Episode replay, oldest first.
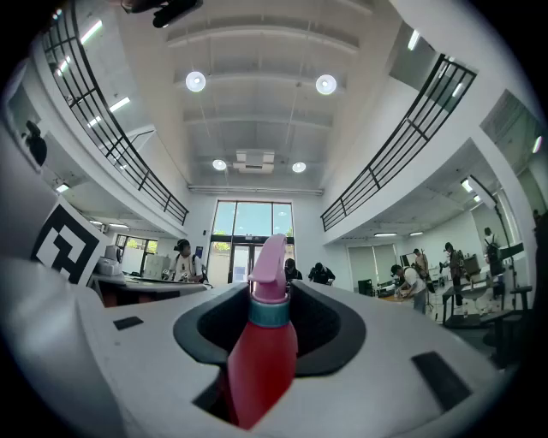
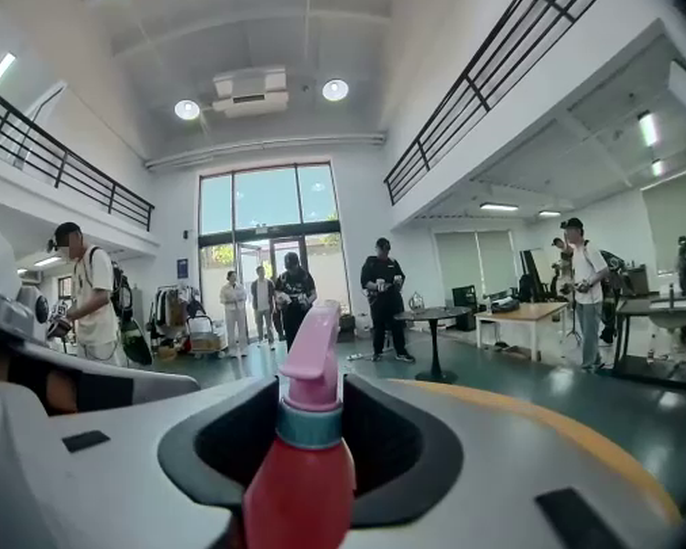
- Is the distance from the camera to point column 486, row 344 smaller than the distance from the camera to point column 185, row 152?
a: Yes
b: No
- a
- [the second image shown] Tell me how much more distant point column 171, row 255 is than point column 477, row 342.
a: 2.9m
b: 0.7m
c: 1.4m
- b
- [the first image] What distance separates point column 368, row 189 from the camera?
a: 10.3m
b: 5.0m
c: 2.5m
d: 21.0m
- c
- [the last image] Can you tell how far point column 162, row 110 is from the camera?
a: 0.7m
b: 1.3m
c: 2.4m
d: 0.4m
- c
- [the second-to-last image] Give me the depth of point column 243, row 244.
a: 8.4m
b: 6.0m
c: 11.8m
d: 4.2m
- d
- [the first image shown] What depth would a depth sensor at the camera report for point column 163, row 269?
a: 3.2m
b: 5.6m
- a
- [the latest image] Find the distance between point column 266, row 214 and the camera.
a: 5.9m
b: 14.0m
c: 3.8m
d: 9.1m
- c
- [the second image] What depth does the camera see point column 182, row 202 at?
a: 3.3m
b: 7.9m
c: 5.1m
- a
